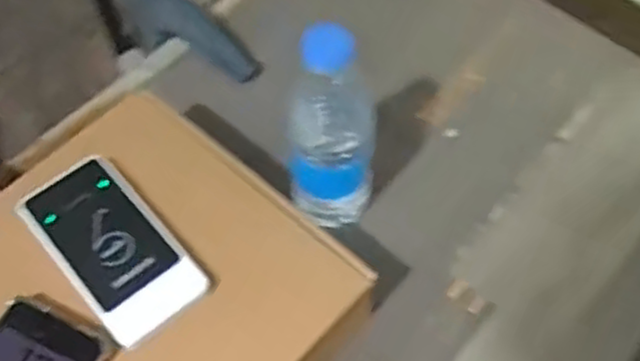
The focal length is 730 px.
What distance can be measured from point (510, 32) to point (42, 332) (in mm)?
529

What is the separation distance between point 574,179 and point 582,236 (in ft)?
0.193

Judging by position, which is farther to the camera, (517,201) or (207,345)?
(517,201)

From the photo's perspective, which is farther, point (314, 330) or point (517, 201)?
point (517, 201)

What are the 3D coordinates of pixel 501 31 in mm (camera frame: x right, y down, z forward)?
(188, -154, 759)

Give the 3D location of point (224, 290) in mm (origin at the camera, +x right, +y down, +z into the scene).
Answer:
(-67, 78, 519)

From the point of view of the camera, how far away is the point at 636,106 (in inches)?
26.97

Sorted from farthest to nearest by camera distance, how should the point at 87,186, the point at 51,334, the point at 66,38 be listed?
the point at 66,38, the point at 87,186, the point at 51,334

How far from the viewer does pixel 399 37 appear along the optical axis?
2.497ft

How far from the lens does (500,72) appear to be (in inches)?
28.51

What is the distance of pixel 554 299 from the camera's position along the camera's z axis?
0.586 meters

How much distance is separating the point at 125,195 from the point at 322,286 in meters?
0.158

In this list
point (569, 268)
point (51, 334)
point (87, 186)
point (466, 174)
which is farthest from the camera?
point (466, 174)

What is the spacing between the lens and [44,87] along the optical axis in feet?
5.146

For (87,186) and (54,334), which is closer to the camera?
(54,334)

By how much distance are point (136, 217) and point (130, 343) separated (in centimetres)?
9.2

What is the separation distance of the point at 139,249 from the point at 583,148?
1.330ft

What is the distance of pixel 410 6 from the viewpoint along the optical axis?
79.3 cm

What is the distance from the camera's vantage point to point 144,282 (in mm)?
512

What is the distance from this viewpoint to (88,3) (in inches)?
61.99

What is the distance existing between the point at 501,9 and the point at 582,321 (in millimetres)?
355

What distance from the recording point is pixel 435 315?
1.941ft

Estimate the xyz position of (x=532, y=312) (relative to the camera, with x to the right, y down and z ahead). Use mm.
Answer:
(171, 106, 580)
